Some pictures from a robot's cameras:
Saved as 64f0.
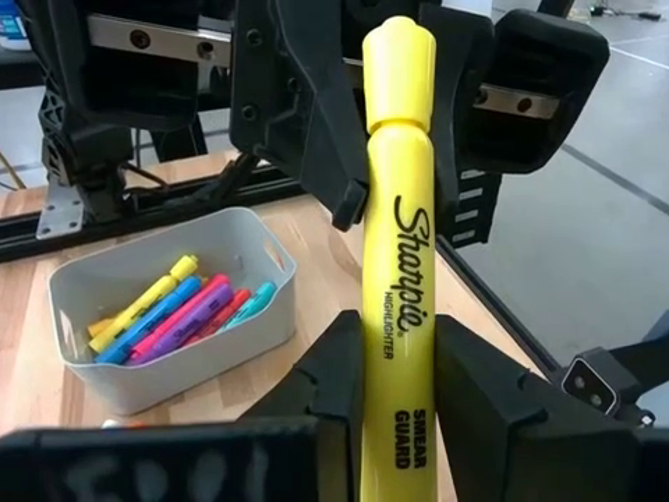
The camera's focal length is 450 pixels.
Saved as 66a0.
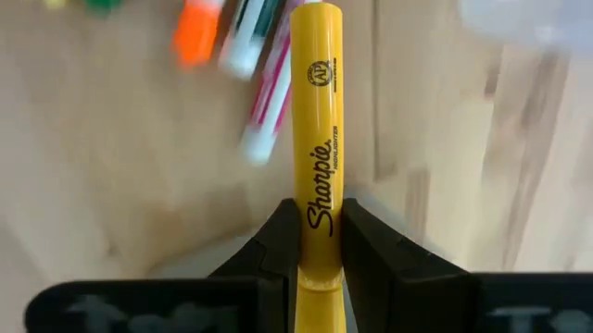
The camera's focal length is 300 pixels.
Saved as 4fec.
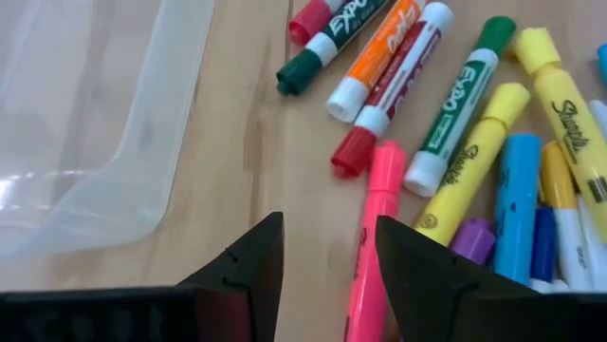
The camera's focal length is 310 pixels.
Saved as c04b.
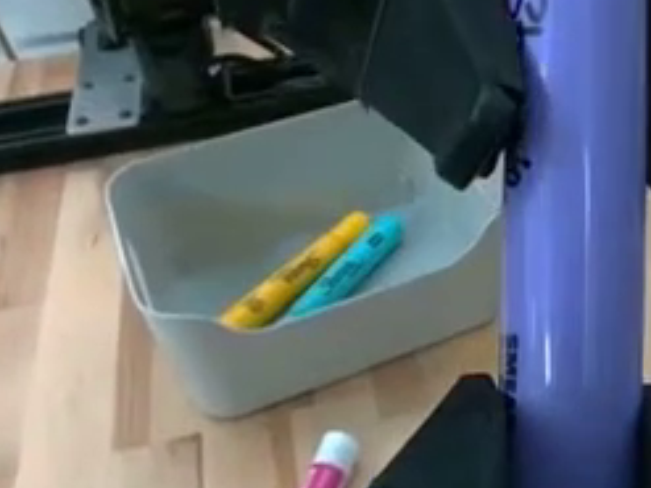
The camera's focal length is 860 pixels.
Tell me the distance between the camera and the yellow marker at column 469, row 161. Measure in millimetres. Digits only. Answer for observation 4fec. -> 158
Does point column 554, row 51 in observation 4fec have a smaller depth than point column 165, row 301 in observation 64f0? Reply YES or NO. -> YES
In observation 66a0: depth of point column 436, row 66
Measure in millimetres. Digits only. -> 182
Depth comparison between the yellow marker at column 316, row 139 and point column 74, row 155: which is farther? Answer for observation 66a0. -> point column 74, row 155
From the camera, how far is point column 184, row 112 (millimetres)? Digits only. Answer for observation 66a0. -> 164
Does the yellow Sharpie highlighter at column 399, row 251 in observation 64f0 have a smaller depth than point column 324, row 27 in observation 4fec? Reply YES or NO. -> YES
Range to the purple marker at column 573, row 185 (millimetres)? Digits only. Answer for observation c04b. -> 93
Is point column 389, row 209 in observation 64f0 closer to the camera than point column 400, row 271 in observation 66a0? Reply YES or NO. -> NO
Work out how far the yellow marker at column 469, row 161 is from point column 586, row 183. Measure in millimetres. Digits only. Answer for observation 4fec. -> 56
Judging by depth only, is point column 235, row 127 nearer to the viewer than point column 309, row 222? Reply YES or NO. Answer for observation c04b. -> NO
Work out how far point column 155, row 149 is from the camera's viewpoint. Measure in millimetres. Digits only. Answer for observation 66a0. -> 169
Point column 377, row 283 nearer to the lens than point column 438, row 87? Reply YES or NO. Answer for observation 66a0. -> YES
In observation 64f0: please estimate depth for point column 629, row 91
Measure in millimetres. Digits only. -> 3130
